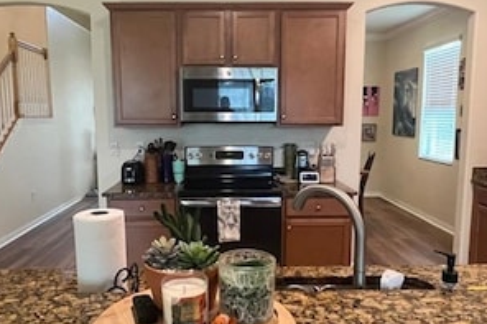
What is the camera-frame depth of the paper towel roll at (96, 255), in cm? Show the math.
Opposite edges: (97, 208), (103, 291)
Actual size parallel to the image plane ~ 22.4 cm
Size in the image = sqrt((103 - 97)**2 + (291 - 208)**2) = 83 px
Focal length ~ 440 px
Depth = focal length * actual size / size in the image = 440 * 22.4 / 83 = 118.7 cm
